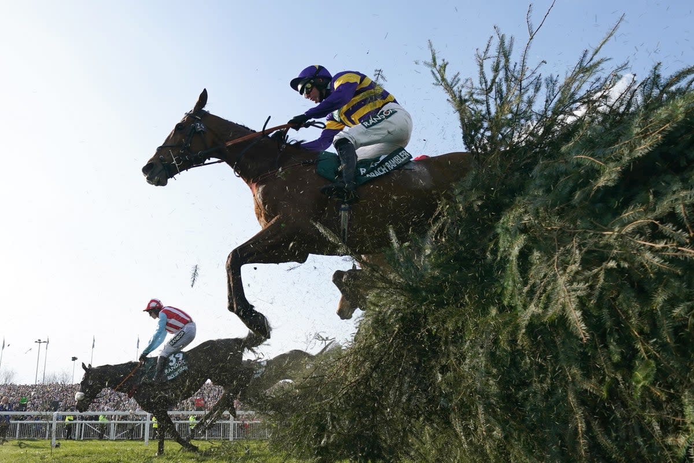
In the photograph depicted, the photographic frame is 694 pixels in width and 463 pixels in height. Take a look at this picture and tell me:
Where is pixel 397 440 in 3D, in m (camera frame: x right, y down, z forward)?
(0.37, 1.54, 4.14)

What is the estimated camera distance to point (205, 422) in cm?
946

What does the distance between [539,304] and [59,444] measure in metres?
11.8

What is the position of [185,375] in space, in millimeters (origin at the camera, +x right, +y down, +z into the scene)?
(-3021, 2696, 10531)

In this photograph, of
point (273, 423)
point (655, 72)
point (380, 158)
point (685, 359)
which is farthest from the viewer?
point (380, 158)

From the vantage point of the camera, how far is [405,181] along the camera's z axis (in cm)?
511

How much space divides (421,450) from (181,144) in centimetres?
400

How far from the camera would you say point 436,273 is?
12.2 feet

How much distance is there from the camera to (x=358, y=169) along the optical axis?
208 inches

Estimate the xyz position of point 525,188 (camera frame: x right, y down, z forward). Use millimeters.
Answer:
(1143, -276, 3596)

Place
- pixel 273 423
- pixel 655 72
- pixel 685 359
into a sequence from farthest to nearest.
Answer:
pixel 273 423 > pixel 655 72 > pixel 685 359

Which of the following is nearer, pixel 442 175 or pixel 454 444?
pixel 454 444

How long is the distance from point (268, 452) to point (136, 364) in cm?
753

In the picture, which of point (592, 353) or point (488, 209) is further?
point (488, 209)

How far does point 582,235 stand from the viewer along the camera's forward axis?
2996 millimetres

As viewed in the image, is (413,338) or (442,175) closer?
(413,338)

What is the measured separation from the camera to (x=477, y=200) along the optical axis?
3850 millimetres

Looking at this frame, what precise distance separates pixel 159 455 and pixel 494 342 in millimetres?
7889

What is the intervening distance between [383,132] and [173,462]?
233 inches

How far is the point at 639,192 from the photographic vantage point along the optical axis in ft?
10.2

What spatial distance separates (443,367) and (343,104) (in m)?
2.75

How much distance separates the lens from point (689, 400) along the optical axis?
2.71 m

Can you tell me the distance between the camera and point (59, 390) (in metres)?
23.5
